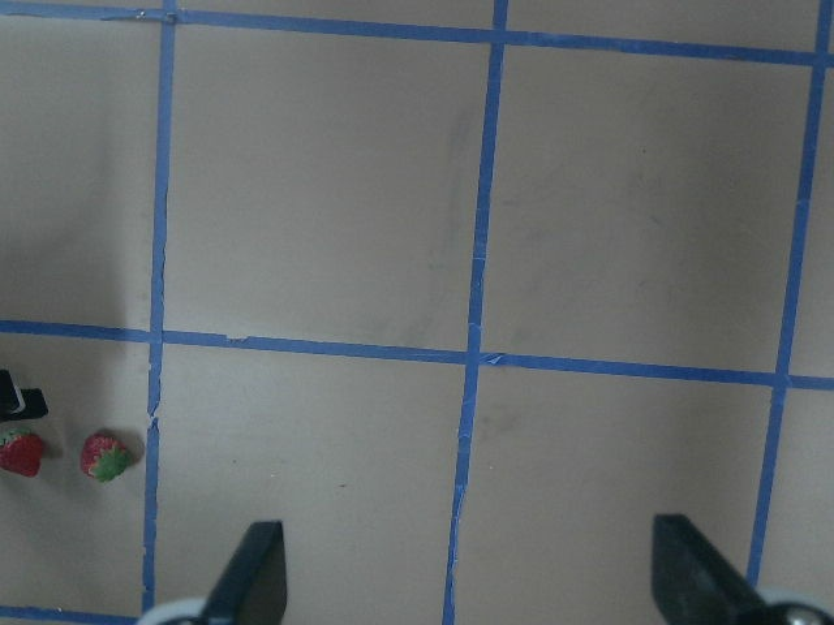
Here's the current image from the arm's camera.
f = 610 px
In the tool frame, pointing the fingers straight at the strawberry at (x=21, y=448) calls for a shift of 0.31 m to the left and 0.07 m down.
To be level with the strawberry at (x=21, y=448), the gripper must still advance 0.28 m.
